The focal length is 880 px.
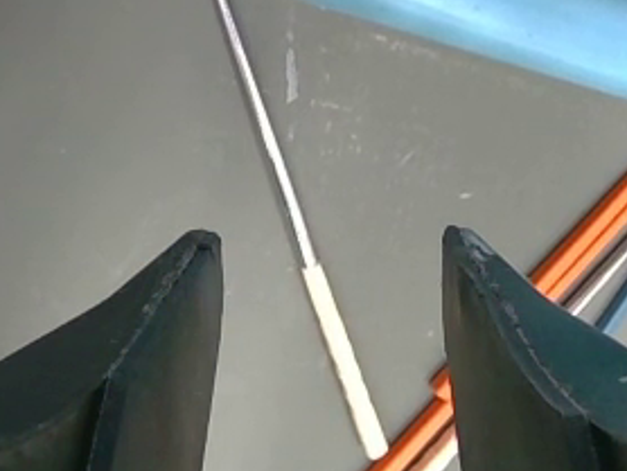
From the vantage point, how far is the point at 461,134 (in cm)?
28.4

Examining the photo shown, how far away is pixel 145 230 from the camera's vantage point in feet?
0.857

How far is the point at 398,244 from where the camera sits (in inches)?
11.53

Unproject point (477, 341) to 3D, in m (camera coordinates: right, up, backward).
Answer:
(0.021, -0.013, -0.115)

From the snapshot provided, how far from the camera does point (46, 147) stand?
24.2 centimetres

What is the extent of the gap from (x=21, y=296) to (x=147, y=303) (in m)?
0.160

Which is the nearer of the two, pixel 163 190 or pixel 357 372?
pixel 163 190

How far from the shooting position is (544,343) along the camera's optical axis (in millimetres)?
96

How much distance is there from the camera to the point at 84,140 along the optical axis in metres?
0.244

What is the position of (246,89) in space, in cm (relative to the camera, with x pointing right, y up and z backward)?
(-1.9, 4.3, -25.4)

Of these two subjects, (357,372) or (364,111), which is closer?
(364,111)

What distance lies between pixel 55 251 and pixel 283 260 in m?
0.069

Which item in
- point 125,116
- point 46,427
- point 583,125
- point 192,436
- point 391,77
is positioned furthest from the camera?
point 583,125

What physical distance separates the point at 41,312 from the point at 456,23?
155 mm

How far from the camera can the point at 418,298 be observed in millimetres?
305

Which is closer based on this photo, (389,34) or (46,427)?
(46,427)

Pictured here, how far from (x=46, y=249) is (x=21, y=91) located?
4.7 centimetres

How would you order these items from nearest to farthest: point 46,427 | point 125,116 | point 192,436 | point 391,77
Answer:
point 46,427, point 192,436, point 125,116, point 391,77

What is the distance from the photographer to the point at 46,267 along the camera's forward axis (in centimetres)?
25.6

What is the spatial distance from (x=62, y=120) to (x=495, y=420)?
0.172m

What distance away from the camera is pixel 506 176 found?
0.297 meters

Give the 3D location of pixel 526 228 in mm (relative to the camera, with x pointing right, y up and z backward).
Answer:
(74, 3, -308)
